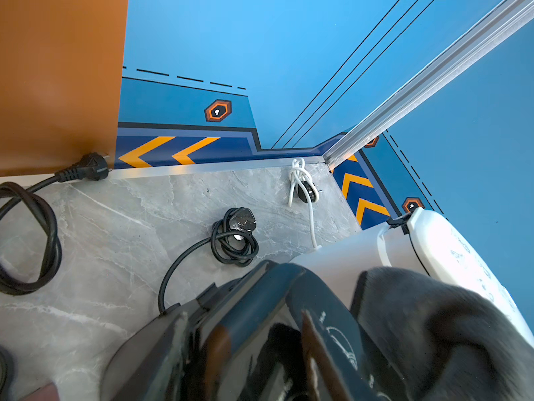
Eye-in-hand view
> What is the separation between the fingertips and the white machine at (417, 243)? Answer in m. Tell me briefly.
Approximately 0.225m.
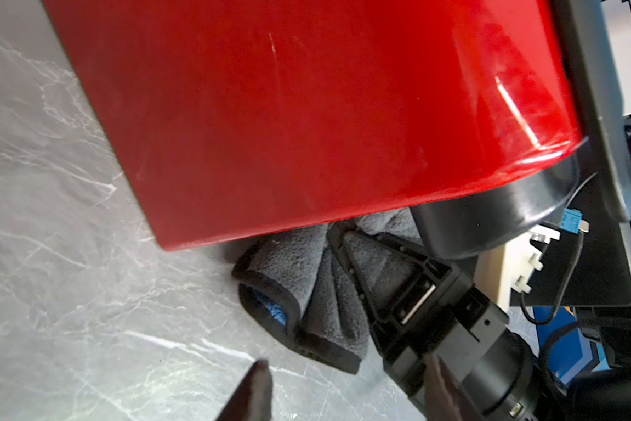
> What is the separation between the fingertips and the grey cloth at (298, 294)? Answer in m. Tell me briefly.
Approximately 0.123m.
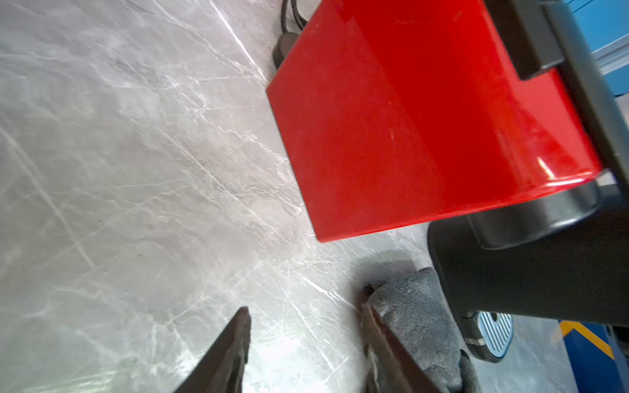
> What is the separation between the fingertips and the grey cloth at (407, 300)? Answer in m. Tell me briefly.
Approximately 0.168m.
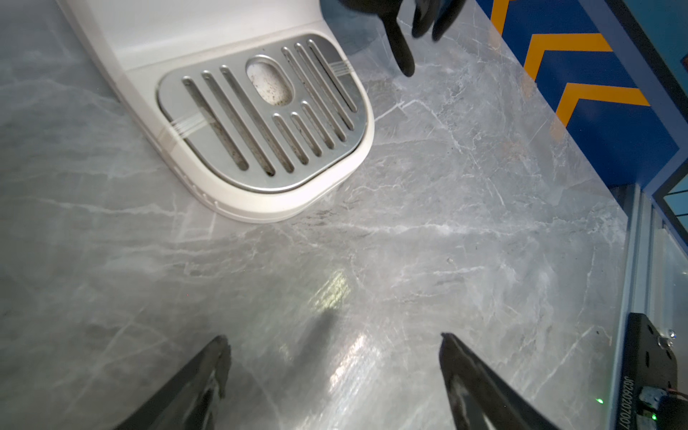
> What is the separation between the fingertips and the drip tray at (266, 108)? Answer in m. Tell me briefly.
Approximately 0.109m.
